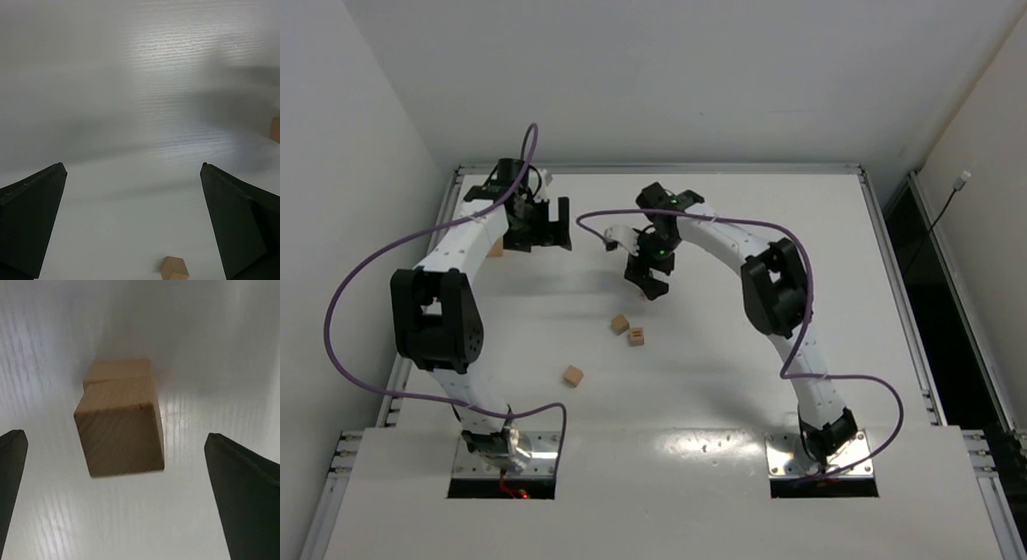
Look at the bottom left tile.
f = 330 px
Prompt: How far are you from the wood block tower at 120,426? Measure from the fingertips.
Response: ~34 mm.

